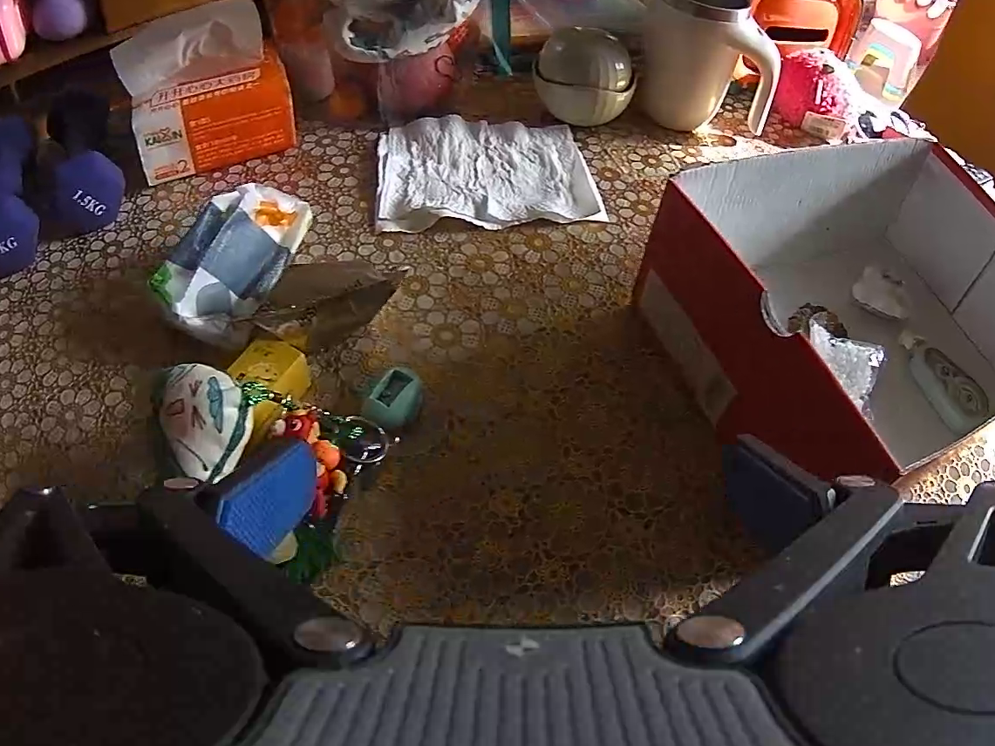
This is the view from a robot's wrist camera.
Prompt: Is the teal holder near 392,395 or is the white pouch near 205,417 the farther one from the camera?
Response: teal holder

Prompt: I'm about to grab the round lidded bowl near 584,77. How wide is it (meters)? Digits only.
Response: 0.088

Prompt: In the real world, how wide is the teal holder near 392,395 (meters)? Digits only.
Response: 0.030

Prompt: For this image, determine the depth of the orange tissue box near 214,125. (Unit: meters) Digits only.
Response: 0.457

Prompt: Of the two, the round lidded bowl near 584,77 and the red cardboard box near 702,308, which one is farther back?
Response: round lidded bowl

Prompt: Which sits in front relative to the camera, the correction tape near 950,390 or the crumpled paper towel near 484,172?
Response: correction tape

